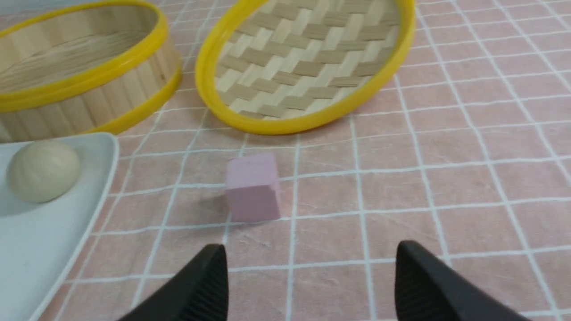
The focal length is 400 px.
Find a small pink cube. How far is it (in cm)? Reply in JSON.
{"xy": [252, 179], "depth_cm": 27.3}
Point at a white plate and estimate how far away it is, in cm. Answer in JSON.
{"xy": [44, 228], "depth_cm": 30.5}
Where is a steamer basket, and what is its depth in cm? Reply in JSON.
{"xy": [310, 54], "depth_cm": 42.0}
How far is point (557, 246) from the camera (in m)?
0.24
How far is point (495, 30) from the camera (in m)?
0.45
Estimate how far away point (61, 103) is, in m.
0.36
